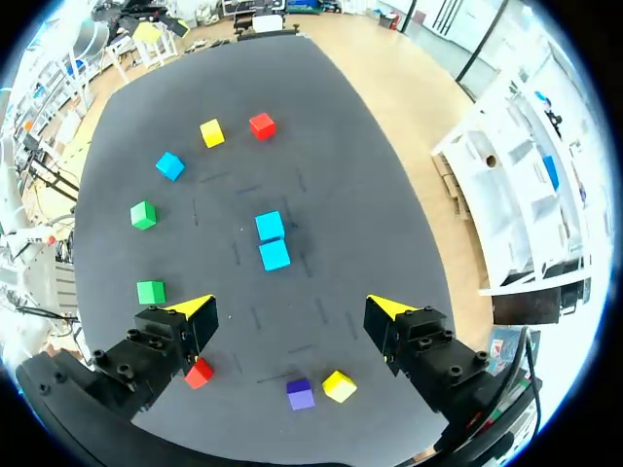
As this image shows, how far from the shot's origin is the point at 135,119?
1.052ft

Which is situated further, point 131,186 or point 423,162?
point 423,162

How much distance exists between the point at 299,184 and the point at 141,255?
0.885 feet

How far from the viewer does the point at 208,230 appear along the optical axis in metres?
0.269

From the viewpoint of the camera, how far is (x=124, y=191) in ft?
0.898

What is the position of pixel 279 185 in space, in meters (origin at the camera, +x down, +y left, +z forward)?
(-0.059, 0.026, 0.294)

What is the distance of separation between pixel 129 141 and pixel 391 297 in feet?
1.878

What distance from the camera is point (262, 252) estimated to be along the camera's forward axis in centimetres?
23.7

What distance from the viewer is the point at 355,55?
1.596 metres

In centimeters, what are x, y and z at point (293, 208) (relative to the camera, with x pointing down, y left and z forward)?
(-2.5, 0.6, 28.6)

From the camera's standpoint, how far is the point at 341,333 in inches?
9.62

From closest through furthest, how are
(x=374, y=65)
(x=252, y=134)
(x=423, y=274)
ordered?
(x=423, y=274), (x=252, y=134), (x=374, y=65)

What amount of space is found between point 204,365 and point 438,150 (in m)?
1.707

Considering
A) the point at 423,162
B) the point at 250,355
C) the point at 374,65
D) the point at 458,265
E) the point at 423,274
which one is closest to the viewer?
the point at 250,355

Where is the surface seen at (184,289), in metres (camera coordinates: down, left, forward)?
(0.087, 0.156, 0.244)

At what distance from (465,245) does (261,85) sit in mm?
1514

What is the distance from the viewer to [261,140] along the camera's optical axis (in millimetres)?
312

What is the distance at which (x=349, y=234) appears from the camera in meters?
0.282

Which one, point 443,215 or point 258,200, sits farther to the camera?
point 443,215

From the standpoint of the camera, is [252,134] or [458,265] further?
[458,265]

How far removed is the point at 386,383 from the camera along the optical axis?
0.732 feet

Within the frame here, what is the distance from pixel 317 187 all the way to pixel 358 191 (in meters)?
0.063

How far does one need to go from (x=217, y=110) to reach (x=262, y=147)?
0.455 ft
